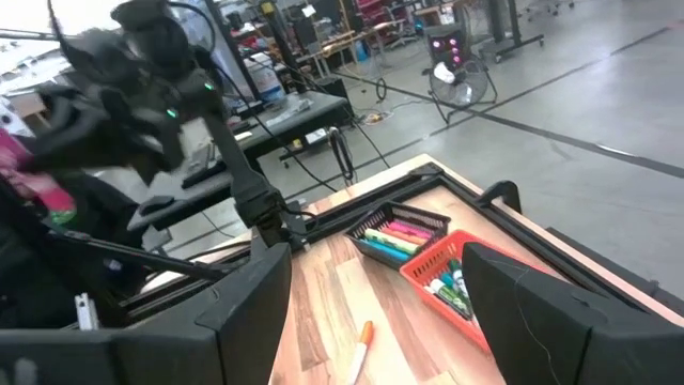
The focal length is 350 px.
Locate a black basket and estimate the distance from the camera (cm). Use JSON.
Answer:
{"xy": [398, 232], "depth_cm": 60.7}

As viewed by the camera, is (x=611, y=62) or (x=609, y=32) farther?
(x=609, y=32)

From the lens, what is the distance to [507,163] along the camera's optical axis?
7.907 ft

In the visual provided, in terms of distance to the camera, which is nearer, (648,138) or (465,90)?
(648,138)

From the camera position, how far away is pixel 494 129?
2.924 m

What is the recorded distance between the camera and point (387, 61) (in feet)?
17.475

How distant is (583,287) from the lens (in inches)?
15.88

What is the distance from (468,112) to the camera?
344.2 cm

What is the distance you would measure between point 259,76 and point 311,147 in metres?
2.316

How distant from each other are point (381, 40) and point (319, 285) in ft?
16.949

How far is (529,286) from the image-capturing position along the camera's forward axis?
0.244 feet

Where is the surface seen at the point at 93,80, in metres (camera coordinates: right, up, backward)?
(-0.241, 0.109, -0.331)

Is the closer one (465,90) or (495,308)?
(495,308)

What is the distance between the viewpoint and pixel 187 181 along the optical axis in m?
1.156

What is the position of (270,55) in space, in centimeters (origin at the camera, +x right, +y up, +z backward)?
(-30.2, 57.8, -144.5)

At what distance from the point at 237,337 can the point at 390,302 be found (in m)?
0.465

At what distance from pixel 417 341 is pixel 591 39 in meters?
4.940

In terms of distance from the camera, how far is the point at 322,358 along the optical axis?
0.462 metres
